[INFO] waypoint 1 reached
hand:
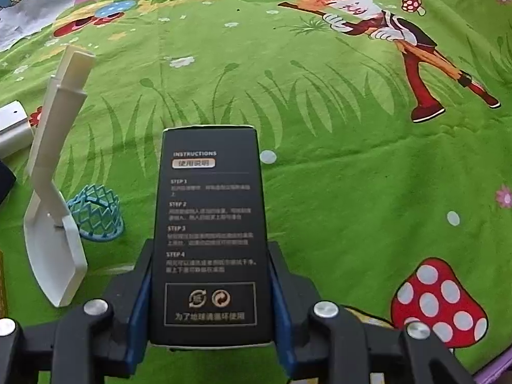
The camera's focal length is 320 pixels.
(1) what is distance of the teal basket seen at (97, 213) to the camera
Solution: 155 millimetres
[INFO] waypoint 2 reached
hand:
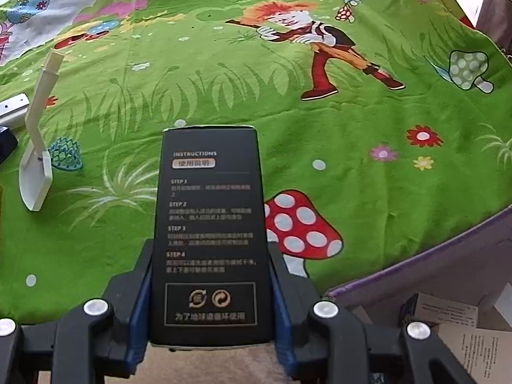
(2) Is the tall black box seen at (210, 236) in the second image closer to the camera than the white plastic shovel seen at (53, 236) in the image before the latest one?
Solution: yep
